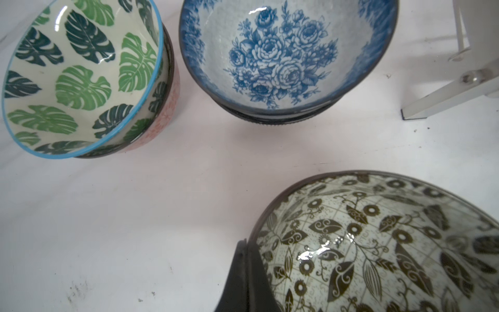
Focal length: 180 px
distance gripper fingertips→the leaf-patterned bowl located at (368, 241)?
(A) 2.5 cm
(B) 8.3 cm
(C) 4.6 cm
(B)
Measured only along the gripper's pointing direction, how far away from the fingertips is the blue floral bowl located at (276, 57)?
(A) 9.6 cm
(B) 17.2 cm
(A)
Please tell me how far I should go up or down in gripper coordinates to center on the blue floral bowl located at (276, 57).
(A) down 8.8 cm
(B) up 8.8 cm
(B)
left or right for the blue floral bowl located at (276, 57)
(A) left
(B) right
(B)
